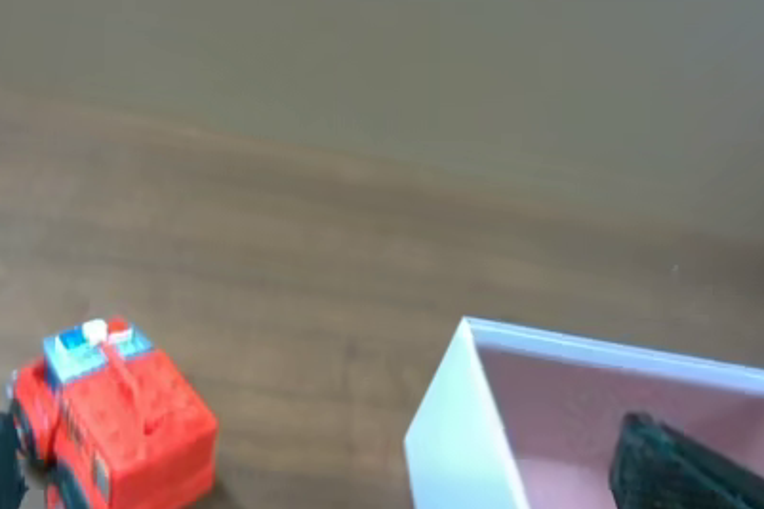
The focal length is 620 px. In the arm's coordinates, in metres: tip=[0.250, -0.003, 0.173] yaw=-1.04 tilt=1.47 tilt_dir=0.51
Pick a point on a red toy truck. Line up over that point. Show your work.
Red toy truck: pixel (113, 420)
Spot straight below the gripper: below the image
Error right in the image ≈ -0.047 m
Error up in the image ≈ 0.084 m
Image right, in the arm's axes = (cos(yaw), sin(yaw)) = (cos(-1.04), sin(-1.04)) = (0.506, -0.862)
Image up, in the arm's axes = (-sin(yaw), cos(yaw)) = (0.862, 0.506)
Move = error right × image right + error up × image up = -0.047 × (0.506, -0.862) + 0.084 × (0.862, 0.506) = (0.049, 0.083) m
Target = tip + move = (0.250, -0.003) + (0.049, 0.083) = (0.299, 0.080) m
Distance to move = √(0.049² + 0.083²) = 0.096 m
Lined up already (within 0.02 m)? 0.096 ≥ 0.02, so no
